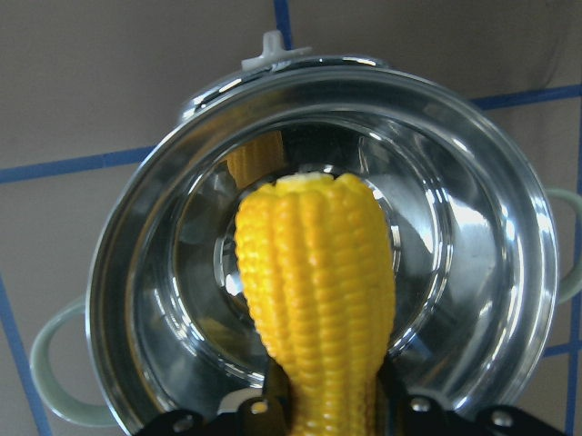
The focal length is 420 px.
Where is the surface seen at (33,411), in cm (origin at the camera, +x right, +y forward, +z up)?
(-21.7, 34.7, -16.1)

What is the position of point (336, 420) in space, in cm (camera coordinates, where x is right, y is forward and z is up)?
(1.3, 13.5, -6.5)

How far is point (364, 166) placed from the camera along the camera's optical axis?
29.4cm

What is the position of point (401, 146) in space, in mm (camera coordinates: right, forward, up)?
(69, 272, 46)

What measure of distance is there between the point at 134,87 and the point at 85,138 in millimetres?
51

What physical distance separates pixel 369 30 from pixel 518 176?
0.541ft

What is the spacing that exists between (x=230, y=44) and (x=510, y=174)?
0.672ft

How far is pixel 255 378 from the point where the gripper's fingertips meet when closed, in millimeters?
148

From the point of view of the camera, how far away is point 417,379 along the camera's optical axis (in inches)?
10.90

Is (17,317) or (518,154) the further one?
(17,317)

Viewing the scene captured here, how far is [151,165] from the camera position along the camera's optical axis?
181 mm

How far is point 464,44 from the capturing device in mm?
320

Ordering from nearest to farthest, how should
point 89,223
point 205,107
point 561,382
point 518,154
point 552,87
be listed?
point 205,107 < point 518,154 < point 89,223 < point 552,87 < point 561,382

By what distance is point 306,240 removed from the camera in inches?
4.92

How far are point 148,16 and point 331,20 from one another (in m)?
0.128

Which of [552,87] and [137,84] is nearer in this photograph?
[137,84]

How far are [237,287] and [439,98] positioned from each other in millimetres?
187

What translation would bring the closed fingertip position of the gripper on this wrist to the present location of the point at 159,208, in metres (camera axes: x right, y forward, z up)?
(-0.074, 0.034, 0.063)

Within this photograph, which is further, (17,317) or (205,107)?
(17,317)

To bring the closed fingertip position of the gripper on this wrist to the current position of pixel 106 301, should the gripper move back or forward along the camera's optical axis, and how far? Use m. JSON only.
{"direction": "forward", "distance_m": 0.034}

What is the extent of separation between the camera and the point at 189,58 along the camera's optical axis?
0.298 meters

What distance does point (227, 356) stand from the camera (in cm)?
29.3

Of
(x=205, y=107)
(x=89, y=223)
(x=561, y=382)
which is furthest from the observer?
(x=561, y=382)

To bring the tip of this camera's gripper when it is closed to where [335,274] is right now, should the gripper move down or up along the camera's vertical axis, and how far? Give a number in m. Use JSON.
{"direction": "up", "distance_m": 0.041}

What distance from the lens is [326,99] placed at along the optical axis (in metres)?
0.196

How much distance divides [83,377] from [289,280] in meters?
0.301

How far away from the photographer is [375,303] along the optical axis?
0.434ft
